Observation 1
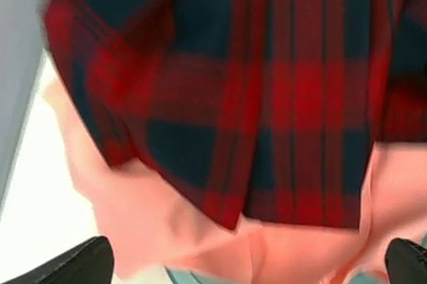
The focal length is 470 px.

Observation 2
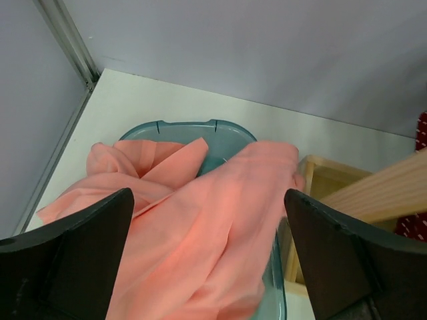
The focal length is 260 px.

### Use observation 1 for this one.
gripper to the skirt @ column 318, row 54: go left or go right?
right

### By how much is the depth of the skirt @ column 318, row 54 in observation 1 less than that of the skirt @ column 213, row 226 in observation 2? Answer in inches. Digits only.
3.6

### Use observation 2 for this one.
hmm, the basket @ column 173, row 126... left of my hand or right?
left

